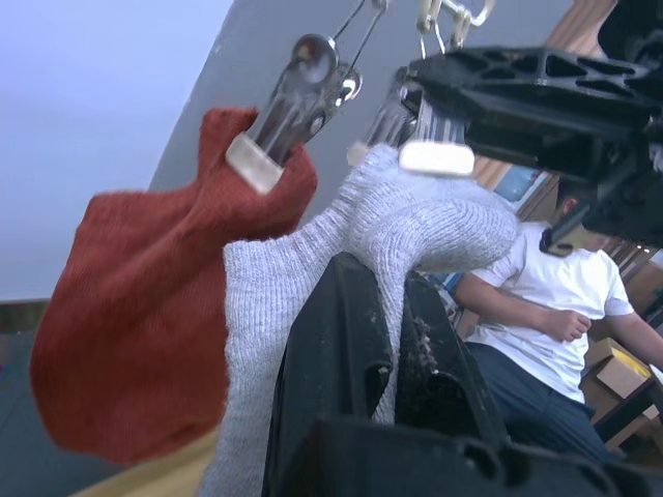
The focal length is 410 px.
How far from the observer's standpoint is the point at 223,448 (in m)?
0.09

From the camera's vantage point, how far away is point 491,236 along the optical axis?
10.0 centimetres

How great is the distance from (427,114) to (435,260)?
46 millimetres

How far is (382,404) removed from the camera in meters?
0.07

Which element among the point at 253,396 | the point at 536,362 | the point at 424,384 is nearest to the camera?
the point at 424,384

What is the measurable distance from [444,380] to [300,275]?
5.1 centimetres

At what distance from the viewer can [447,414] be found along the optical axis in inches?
2.51

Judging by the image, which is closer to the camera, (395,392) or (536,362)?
(395,392)

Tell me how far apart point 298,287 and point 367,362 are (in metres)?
0.04

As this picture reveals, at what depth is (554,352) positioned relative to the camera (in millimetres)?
991

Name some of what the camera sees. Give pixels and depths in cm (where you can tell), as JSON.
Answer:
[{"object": "white shirt", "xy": [559, 278]}, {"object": "light grey sock", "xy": [310, 270], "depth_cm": 10.6}, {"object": "clip", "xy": [434, 154], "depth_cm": 10.9}]

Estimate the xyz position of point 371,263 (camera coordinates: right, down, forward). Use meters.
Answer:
(0.008, 0.003, 0.081)

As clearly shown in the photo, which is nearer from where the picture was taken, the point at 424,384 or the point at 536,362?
the point at 424,384

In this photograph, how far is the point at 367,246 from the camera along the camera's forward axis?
0.09 meters

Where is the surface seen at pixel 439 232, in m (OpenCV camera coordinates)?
(0.025, -0.004, 0.091)

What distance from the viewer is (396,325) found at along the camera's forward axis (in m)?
0.07

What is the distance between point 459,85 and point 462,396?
0.09 m

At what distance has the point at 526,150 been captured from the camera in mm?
125
